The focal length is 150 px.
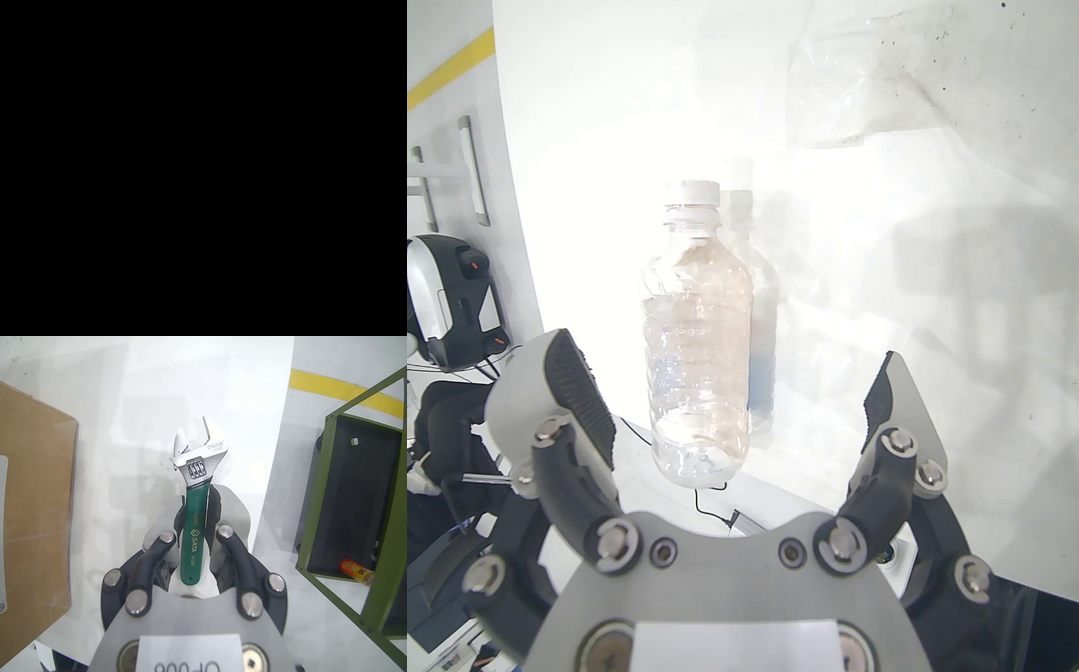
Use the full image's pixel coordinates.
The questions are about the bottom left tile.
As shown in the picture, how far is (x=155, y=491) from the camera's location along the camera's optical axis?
0.159m

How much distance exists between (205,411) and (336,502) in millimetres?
741

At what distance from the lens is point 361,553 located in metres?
0.605

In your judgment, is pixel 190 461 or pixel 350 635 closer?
pixel 190 461

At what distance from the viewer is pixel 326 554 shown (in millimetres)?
622

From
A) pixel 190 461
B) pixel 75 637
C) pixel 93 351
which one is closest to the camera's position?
pixel 190 461

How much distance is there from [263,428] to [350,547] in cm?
80.8

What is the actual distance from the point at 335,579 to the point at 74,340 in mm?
978

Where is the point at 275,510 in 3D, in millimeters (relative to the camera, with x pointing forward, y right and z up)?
(746, 374, -66)

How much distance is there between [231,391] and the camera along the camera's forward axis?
0.144 metres

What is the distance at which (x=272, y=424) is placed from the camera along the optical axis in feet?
0.467

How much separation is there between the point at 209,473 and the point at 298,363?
97.7 centimetres

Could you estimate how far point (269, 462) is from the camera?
0.145m

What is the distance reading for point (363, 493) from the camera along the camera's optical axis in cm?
59.7

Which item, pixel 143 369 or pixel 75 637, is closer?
pixel 143 369

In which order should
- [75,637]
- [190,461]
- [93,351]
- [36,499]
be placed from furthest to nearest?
[75,637] → [93,351] → [36,499] → [190,461]

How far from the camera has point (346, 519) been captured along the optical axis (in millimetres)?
609

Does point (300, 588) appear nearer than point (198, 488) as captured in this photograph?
No

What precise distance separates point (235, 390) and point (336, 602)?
0.606 meters

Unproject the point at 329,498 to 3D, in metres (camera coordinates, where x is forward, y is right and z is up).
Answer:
(0.609, 0.542, -0.003)

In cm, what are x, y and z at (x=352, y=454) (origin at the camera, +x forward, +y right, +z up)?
(59.0, 64.2, 18.1)

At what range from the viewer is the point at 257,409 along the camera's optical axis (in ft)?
0.469

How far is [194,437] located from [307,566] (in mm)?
758
